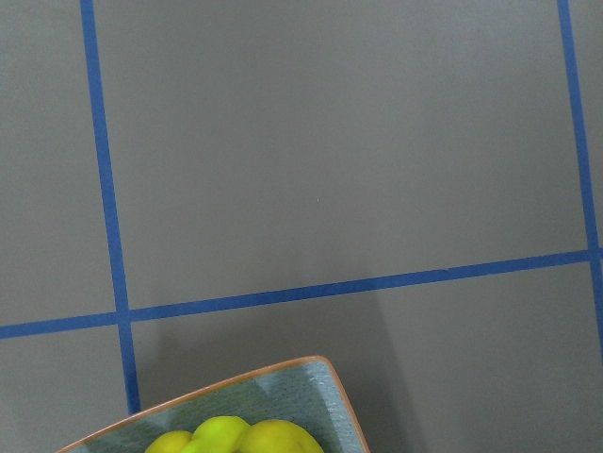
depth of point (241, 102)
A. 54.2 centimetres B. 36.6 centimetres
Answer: B.
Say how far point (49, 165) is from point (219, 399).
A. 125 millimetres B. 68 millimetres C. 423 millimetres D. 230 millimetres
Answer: D.
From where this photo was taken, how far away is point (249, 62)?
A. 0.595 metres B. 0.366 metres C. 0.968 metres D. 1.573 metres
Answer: B.
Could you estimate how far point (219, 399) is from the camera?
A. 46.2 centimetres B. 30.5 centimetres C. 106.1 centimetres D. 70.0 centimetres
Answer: B.
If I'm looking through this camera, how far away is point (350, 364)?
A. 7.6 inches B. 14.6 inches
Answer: B.
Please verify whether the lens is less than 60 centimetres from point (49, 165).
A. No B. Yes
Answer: B.
